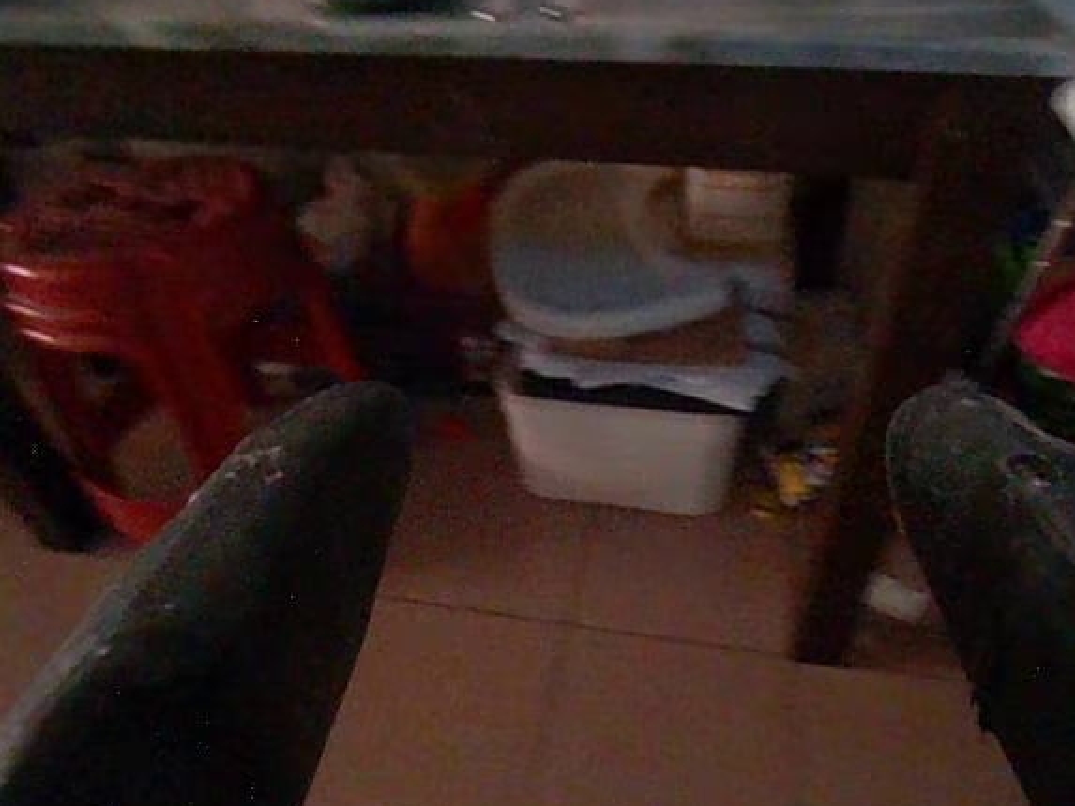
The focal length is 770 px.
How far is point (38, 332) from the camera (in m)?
0.836
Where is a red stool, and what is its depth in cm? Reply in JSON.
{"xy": [152, 308], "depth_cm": 82.6}
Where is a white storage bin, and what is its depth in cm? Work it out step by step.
Pixel: (629, 428)
Edge pixels: (508, 438), (733, 469)
Span in pixels = sqrt((733 - 508)^2 + (469 - 438)^2) = 227 px
Actual span ≈ 29.9 cm
Depth = focal length * actual span / span in pixels = 770 * 29.9 / 227 = 101.4 cm
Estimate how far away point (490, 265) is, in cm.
109.1
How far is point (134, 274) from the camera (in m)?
0.813
